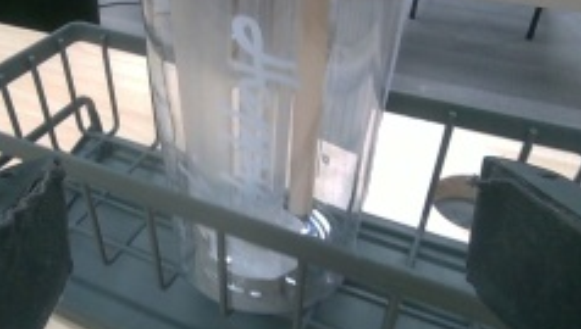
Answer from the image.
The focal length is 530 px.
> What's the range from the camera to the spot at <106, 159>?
roughly 274 millimeters
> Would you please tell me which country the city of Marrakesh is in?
Morocco
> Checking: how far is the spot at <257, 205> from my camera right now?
roughly 156 millimeters
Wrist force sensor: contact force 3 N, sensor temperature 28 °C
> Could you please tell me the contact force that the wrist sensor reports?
The wrist sensor reports a contact force of 3 N.
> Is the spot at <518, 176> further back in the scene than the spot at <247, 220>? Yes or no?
no
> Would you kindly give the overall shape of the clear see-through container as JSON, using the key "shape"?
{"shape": "cylinder"}
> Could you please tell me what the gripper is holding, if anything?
Nothing
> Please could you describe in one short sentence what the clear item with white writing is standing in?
It is standing in a dark greyish-green wire rack.
